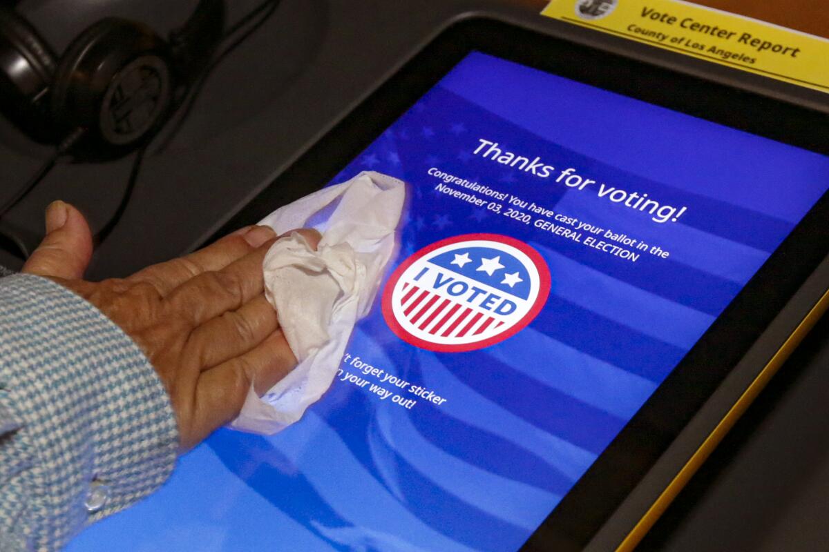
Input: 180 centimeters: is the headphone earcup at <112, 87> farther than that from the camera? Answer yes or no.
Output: No.
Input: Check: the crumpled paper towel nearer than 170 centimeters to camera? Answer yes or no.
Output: Yes.
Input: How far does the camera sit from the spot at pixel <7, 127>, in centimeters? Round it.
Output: About 82 centimeters.
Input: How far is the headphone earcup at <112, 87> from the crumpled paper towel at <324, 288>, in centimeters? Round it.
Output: About 17 centimeters.
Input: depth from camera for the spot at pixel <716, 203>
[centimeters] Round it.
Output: About 72 centimeters.
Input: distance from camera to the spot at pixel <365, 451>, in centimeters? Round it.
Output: About 66 centimeters.
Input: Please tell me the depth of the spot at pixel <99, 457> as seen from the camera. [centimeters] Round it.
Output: About 65 centimeters.
